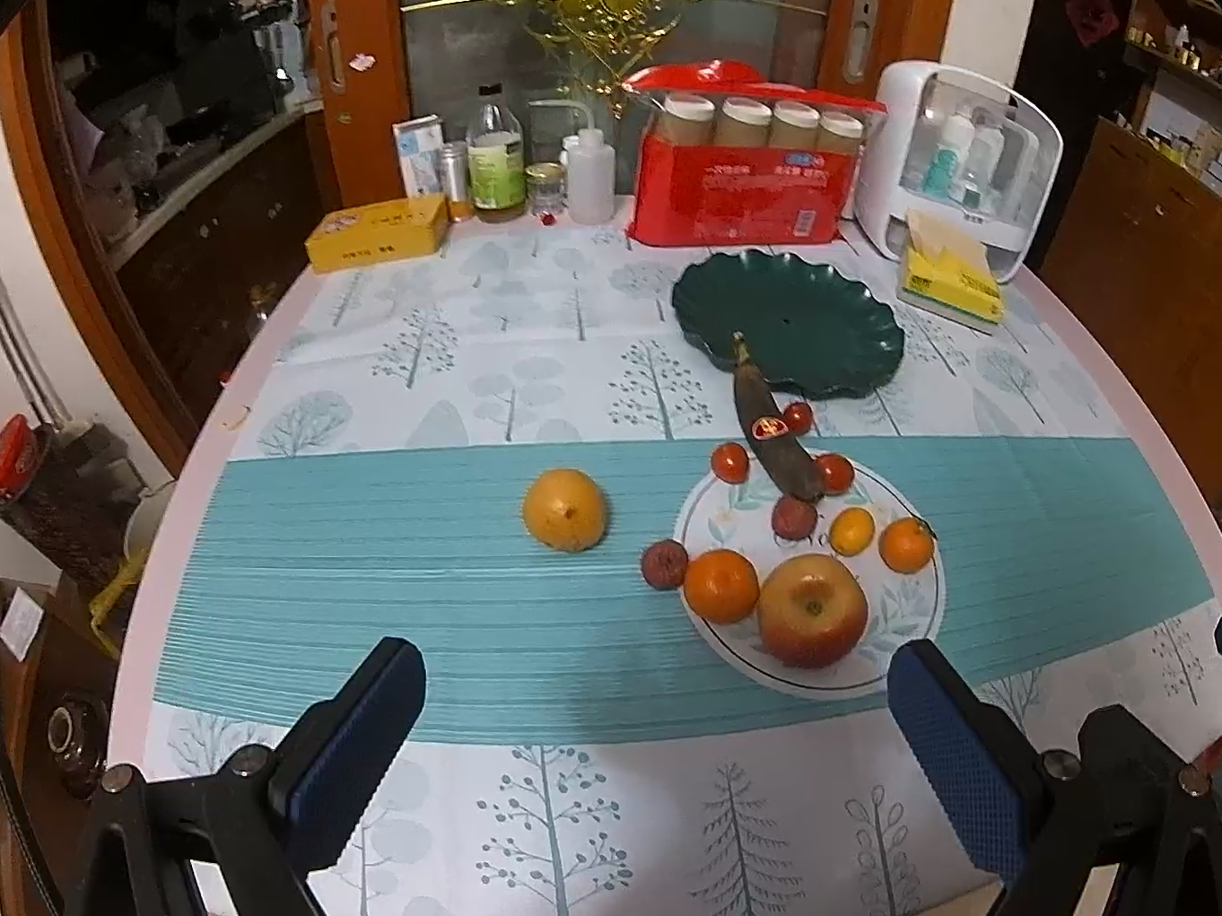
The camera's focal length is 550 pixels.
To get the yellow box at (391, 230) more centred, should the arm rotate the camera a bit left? yes
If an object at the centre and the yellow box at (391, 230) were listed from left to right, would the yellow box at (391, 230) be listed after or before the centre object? before
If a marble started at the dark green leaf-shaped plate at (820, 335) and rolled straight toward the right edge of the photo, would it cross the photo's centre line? no
